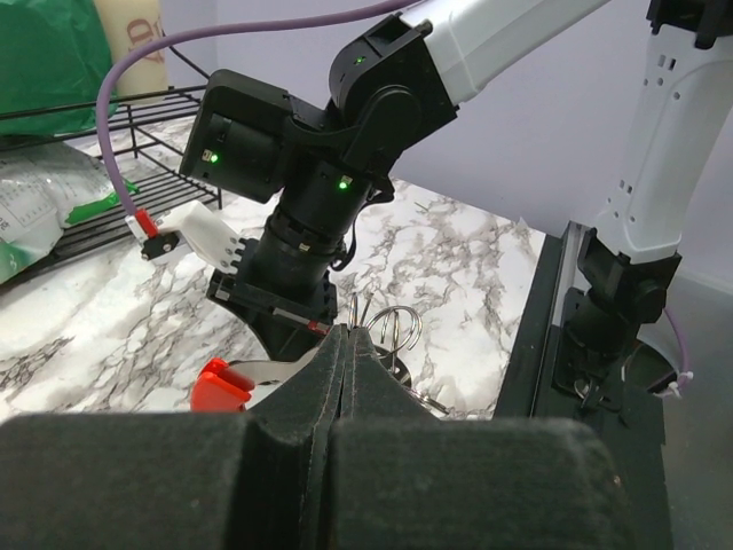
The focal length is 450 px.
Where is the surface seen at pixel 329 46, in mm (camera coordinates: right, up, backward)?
(-71, 414, -788)

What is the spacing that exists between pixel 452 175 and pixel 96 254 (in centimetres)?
57.3

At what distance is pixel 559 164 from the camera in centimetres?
72.7

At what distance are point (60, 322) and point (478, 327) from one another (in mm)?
434

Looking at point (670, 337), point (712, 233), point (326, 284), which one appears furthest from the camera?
point (712, 233)

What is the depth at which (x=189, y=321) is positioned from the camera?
1.485ft

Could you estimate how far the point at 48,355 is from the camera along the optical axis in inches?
15.38

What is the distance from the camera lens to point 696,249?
0.69 m

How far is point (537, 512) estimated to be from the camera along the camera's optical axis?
0.097ft

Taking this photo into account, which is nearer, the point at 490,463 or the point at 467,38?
the point at 490,463

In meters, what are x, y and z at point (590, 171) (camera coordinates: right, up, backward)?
(0.355, 0.175, -0.715)

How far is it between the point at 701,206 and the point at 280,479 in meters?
0.80

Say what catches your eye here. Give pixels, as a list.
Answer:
- thin wire ring [395,325]

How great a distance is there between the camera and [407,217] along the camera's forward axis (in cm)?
70.1

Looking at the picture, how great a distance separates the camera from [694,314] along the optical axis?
0.62 metres

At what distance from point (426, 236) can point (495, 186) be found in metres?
0.21

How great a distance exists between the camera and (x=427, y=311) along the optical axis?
53.2cm

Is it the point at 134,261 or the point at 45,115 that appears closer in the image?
the point at 45,115
